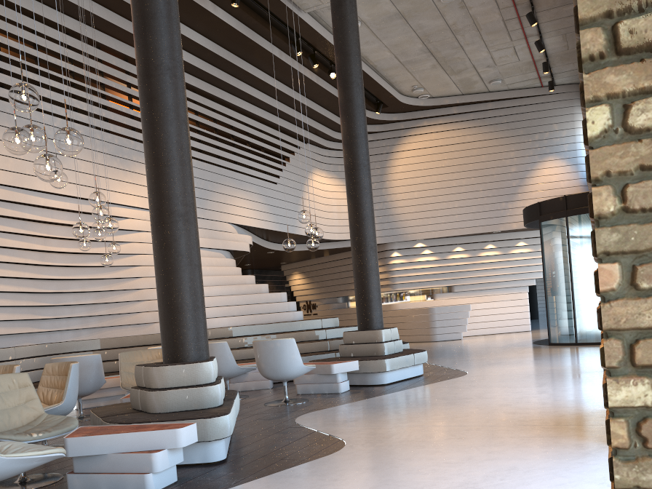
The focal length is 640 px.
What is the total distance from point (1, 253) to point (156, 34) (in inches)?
166

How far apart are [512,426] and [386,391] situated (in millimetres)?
2850

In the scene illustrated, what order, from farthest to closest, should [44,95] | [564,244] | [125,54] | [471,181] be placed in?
[471,181] > [564,244] > [125,54] > [44,95]

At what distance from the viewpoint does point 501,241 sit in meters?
17.4

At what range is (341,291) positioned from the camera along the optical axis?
1932 cm

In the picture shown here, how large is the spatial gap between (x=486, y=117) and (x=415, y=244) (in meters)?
3.63

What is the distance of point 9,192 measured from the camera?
7975 millimetres

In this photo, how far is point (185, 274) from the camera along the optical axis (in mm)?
5074

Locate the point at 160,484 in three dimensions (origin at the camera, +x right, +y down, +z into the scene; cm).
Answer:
(-103, 148, 382)

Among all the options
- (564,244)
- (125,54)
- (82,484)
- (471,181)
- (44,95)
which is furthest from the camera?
(471,181)

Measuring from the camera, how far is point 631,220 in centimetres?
146

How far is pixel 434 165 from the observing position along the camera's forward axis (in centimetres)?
1703

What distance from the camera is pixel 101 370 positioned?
7458mm

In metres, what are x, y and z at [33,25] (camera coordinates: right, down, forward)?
(-3.85, -2.85, 8.83)

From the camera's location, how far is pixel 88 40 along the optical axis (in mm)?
9711

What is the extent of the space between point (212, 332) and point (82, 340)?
197 centimetres

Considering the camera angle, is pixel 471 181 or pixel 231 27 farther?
pixel 471 181

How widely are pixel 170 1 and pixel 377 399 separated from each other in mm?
4346

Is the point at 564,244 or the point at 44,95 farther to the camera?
the point at 564,244

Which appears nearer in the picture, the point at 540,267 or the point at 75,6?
the point at 75,6

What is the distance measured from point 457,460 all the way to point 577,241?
8.90 meters

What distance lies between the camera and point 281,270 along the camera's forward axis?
2157 centimetres

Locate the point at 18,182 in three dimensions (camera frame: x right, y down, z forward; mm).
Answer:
(-3809, -761, 8084)
